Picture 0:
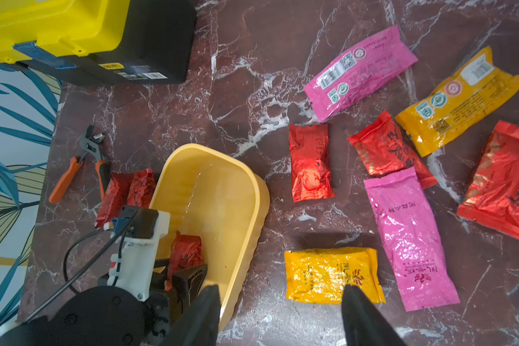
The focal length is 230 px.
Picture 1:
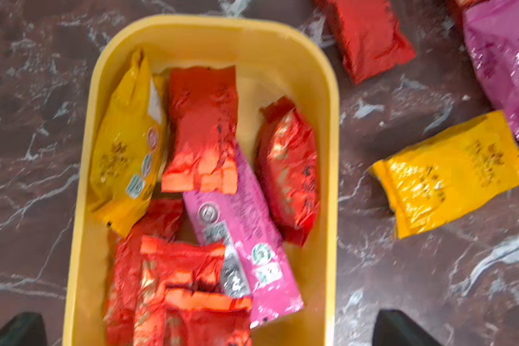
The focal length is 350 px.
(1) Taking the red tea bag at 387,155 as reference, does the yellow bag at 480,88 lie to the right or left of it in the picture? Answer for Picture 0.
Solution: Right
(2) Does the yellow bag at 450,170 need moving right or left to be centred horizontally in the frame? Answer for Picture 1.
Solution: Left
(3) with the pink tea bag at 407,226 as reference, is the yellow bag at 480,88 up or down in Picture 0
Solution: Up
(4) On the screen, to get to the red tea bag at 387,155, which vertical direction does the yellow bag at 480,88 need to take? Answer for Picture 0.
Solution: Down
